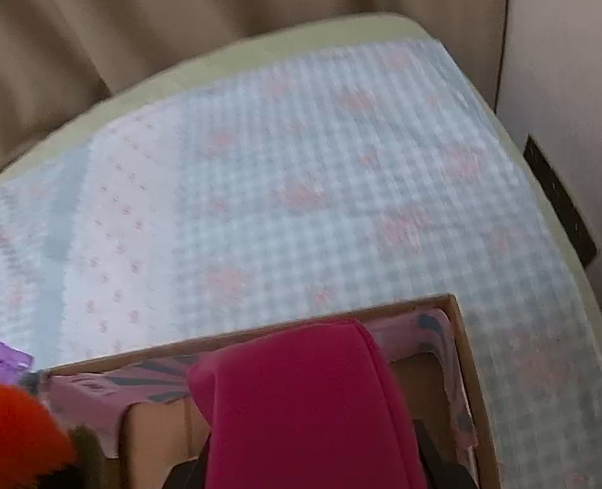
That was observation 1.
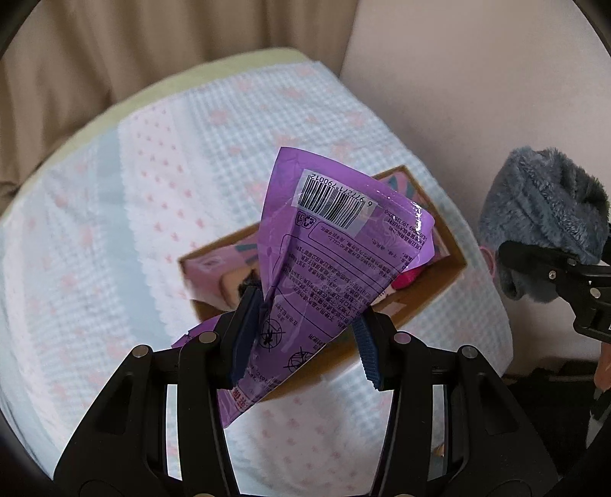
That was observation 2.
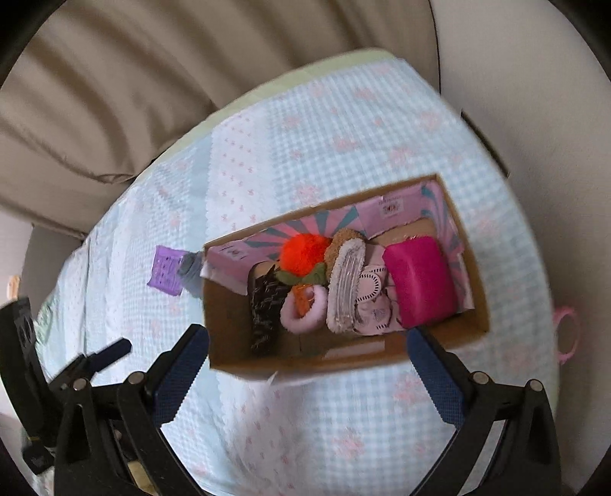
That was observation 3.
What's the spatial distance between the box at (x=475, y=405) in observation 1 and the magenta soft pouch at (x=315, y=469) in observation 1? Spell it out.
one hundred twenty-nine millimetres
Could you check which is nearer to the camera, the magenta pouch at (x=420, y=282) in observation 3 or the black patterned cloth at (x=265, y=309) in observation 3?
the magenta pouch
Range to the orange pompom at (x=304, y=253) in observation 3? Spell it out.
two hundred seventy-six millimetres
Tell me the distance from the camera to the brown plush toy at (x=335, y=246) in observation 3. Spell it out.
two hundred seventy-one millimetres
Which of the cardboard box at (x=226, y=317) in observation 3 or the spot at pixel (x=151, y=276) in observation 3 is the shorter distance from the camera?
the cardboard box at (x=226, y=317) in observation 3
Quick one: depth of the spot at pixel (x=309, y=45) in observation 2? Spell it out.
five hundred thirty millimetres
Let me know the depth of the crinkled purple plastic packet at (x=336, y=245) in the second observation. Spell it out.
one hundred three millimetres
